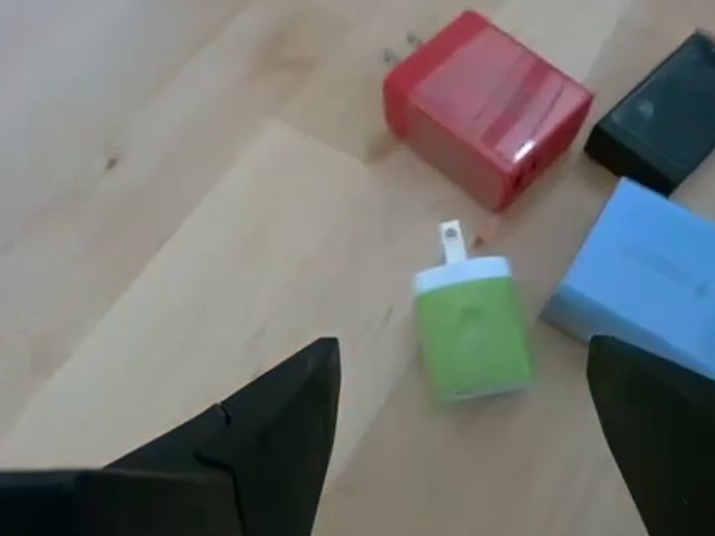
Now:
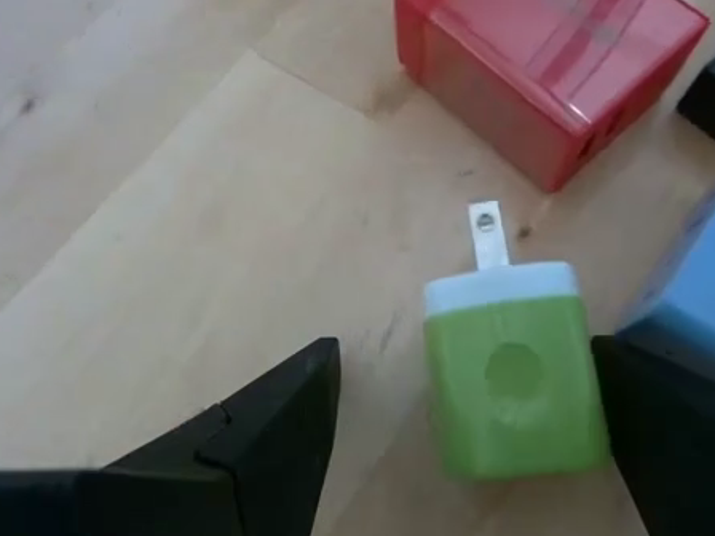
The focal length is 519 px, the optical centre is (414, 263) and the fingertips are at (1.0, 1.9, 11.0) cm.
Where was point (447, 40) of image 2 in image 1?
[419, 112]
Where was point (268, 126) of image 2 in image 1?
[292, 174]
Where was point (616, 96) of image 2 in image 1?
[533, 147]
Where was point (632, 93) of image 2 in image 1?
[545, 144]
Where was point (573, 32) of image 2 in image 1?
[505, 106]
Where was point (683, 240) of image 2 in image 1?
[583, 243]
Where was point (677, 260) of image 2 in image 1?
[574, 256]
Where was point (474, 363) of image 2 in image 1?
[448, 320]
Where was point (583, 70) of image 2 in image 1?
[510, 131]
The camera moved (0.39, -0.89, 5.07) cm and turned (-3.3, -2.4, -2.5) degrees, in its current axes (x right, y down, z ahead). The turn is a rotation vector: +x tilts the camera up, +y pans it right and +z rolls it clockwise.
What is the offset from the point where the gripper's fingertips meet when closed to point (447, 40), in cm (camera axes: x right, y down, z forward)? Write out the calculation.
Match in image 1: (419, 112)
Lens distortion: small
Without the rotation = (419, 112) rotated by (3.3, 2.4, 2.5) degrees = (448, 80)
Shift in y = 80 - 40 = 40 px
Pixels from centre = 80 - 263 = -183 px
Depth = (focal length * move down - pixels from centre * move ahead) / shift = (519 * (-0.89) - (-183) * 5.07) / 40 = (-461.91 - (-927.81)) / 40 = 465.9 / 40 = 11.6 cm
Right of the camera = (x - centre x) * depth / focal length = (447 - 414) * 11.6 / 519 = 0.7 cm
Down from the camera = (y - centre y) * depth / focal length = (40 - 263) * 11.6 / 519 = -5.0 cm
From the fingertips = (right, down, depth) - fingertips = (0.7, -5.0, 11.6) - (1.0, 1.9, 11.0) = (-0.3, -6.9, 0.6) cm
Between the fingers? no
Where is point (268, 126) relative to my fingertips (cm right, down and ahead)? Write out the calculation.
Match in image 1: (292, 174)
Lens distortion: small
Without the rotation = (292, 174) rotated by (3.3, 2.4, 2.5) degrees = (318, 139)
Shift in x = 318 - 268 = 50 px
Pixels from centre = 318 - 414 = -96 px
Depth = (focal length * move right - pixels from centre * move ahead) / shift = (519 * 0.39 - (-96) * 5.07) / 50 = (202.41 - (-486.72)) / 50 = 689.13 / 50 = 13.8 cm
Right of the camera = (x - centre x) * depth / focal length = (268 - 414) * 13.8 / 519 = -3.9 cm
Down from the camera = (y - centre y) * depth / focal length = (126 - 263) * 13.8 / 519 = -3.6 cm
From the fingertips = (right, down, depth) - fingertips = (-3.9, -3.6, 13.8) - (1.0, 1.9, 11.0) = (-4.9, -5.5, 2.8) cm
Between the fingers? no
